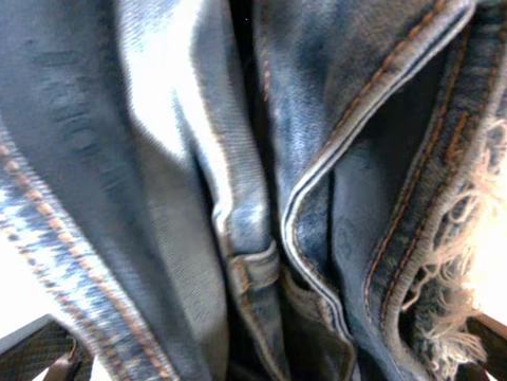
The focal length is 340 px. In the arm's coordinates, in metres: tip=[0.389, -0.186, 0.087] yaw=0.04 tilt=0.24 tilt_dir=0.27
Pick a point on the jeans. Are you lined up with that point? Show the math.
Jeans: at (216, 152)
Where the gripper would land: (226, 186)
Error right in the image ≈ -0.010 m
Error up in the image ≈ 0.042 m
Image right, in the arm's axes = (cos(yaw), sin(yaw)) = (cos(0.04), sin(0.04)) = (0.999, 0.040)
Image up, in the arm's axes = (-sin(yaw), cos(yaw)) = (-0.040, 0.999)
Move = error right * image right + error up * image up = -0.010 * (0.999, 0.040) + 0.042 * (-0.040, 0.999) = (-0.012, 0.042) m
New position = tip + move = (0.389, -0.186) + (-0.012, 0.042) = (0.377, -0.144) m
Distance to move = sqrt((-0.012)^2 + 0.042^2) = 0.044 m
Lined up (within 0.02 m)? 0.044 >= 0.02, so no
